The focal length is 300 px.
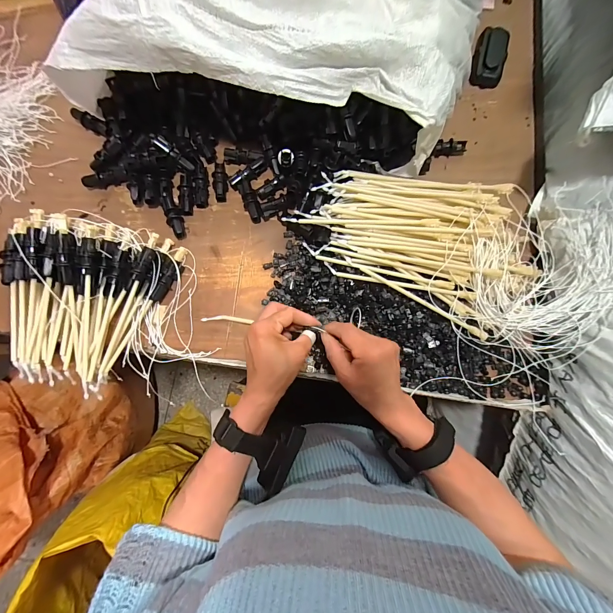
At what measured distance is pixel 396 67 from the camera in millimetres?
354

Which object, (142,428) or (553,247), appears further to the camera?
(142,428)

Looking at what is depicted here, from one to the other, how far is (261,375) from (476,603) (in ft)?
0.743

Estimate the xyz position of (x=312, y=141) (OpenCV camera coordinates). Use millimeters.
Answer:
(8, -248, 444)

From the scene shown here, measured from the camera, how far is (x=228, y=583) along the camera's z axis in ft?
0.628

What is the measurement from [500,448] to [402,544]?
0.454 metres

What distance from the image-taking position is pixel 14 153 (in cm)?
46.8

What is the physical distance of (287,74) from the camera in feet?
1.145

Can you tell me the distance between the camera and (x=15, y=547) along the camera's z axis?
0.521m

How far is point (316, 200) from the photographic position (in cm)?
43.5

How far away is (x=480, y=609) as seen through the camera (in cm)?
17.4

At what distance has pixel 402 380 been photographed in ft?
1.356

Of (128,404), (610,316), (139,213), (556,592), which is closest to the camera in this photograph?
(556,592)

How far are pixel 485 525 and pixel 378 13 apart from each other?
0.575 m

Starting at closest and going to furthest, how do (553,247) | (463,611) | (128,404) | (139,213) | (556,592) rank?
(463,611) → (556,592) → (553,247) → (139,213) → (128,404)

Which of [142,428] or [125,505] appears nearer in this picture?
[125,505]

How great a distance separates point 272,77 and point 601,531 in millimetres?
722

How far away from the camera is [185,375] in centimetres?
104.4

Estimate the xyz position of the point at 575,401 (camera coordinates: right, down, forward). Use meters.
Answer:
(0.377, 0.133, 0.414)

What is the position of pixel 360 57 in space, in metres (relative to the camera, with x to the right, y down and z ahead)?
(0.063, -0.293, 0.348)

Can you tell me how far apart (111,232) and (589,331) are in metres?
0.669

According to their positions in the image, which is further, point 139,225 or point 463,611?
point 139,225

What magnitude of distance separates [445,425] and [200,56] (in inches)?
19.54
